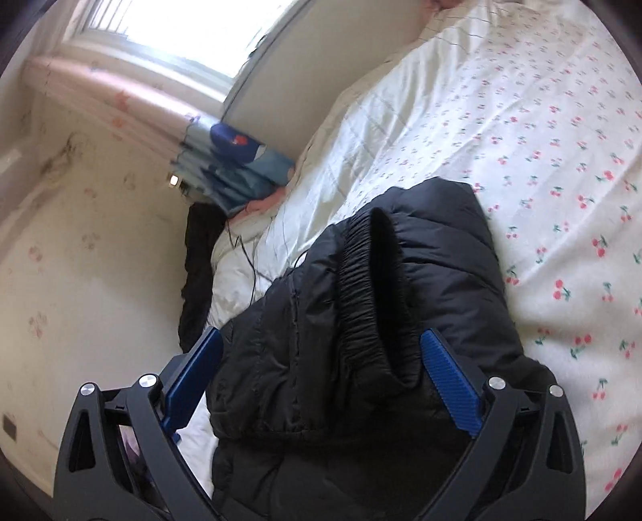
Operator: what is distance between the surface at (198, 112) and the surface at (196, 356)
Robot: Approximately 40.6 in
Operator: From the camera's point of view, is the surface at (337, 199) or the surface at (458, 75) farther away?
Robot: The surface at (337, 199)
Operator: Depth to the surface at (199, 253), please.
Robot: Approximately 38.7 in
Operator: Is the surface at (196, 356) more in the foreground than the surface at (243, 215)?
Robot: Yes
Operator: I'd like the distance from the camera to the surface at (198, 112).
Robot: Approximately 30.3 in
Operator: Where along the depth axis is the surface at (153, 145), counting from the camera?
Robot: Approximately 30.9 in
